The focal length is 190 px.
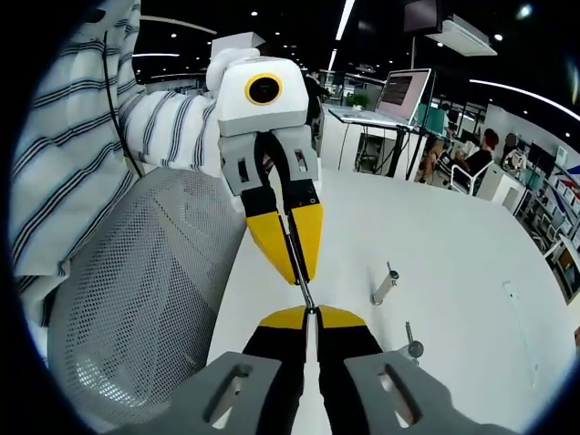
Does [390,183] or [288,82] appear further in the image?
[390,183]

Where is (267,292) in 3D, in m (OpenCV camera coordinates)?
(-0.031, 0.101, 0.247)

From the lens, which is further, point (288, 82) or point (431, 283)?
point (431, 283)

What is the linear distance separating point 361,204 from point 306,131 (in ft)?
1.02

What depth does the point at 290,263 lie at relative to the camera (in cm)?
11.3

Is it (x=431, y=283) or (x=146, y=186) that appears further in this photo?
(x=431, y=283)

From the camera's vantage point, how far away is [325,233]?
13.60 inches

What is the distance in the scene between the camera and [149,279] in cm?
18.0

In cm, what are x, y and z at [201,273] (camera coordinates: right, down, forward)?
(-13.3, 8.2, 26.1)

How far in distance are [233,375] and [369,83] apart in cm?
548.3

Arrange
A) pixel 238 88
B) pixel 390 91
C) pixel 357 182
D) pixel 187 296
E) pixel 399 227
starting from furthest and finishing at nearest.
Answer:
pixel 390 91 → pixel 357 182 → pixel 399 227 → pixel 187 296 → pixel 238 88

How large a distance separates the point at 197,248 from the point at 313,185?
21.5 centimetres

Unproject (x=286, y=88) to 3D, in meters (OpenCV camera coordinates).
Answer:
(-0.004, -0.095, 0.120)

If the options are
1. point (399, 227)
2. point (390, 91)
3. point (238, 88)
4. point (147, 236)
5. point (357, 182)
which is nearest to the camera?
point (238, 88)

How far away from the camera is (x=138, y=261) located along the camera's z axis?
17.4cm

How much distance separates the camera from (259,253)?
0.30 metres

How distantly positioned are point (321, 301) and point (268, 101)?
23.4cm

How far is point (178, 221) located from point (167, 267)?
0.228 feet

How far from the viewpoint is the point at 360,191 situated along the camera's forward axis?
0.48 m

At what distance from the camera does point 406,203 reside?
17.57 inches

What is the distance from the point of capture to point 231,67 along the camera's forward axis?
0.10 meters

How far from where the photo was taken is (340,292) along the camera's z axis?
24.9cm

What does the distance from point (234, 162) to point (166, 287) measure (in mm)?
184
